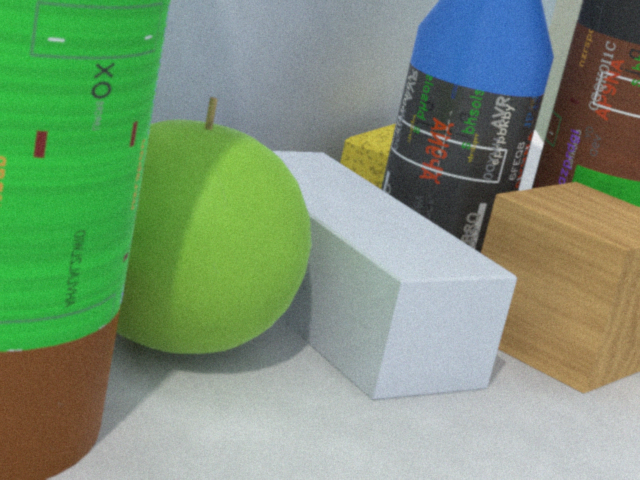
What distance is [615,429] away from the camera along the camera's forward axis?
43.0 centimetres

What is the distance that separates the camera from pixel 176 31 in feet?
1.539

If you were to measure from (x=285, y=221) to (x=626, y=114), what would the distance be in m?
0.173

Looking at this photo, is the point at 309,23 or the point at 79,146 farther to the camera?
the point at 309,23

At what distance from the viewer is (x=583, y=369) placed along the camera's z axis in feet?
1.481

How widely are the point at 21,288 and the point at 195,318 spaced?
91 millimetres

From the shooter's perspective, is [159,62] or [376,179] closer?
[159,62]

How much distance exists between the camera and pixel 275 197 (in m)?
0.392

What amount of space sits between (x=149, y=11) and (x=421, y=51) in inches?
8.34

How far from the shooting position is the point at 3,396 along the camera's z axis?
1.018 feet

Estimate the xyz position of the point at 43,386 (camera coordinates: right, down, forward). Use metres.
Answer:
(-0.069, 0.037, 0.317)

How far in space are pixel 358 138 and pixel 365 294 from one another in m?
0.177

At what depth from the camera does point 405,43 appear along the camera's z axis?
634 millimetres

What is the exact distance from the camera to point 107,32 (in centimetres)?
29.0

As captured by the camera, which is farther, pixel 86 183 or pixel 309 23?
pixel 309 23

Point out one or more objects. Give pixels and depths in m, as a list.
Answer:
- block (392, 289): 0.403 m

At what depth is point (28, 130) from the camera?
28.7cm

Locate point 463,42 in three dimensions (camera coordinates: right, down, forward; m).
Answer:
(0.055, -0.075, 0.481)
